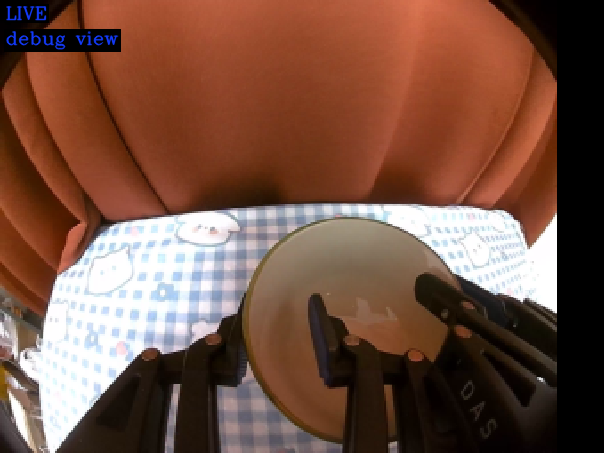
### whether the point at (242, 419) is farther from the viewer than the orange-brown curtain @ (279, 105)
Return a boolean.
False

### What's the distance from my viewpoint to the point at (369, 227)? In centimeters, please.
12.2 cm

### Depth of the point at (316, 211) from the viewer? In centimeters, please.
33.2 cm

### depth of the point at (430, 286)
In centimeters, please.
10.3 cm

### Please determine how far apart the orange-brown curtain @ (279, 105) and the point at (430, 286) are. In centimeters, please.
22.4 cm

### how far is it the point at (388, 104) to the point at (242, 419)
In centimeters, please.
39.3 cm

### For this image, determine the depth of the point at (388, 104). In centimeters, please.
19.8 cm

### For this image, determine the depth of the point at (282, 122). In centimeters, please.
22.2 cm

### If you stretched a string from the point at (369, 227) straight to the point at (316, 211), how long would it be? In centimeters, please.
21.3 cm

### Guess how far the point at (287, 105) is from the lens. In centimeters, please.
20.4 cm

